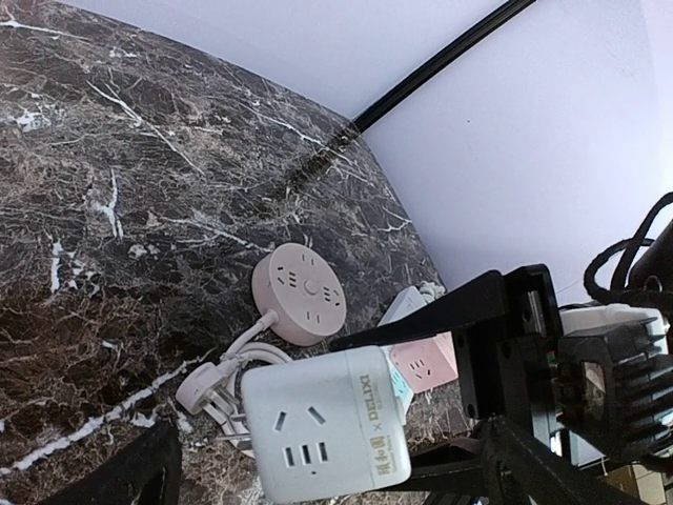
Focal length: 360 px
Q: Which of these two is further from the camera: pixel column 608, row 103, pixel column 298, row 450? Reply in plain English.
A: Given pixel column 608, row 103 and pixel column 298, row 450, the farther one from the lens is pixel column 608, row 103.
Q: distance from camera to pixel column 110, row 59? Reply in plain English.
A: Looking through the camera, pixel column 110, row 59 is about 33.0 cm away.
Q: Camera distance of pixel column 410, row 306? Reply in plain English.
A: Measured from the camera, pixel column 410, row 306 is 48.5 cm away.
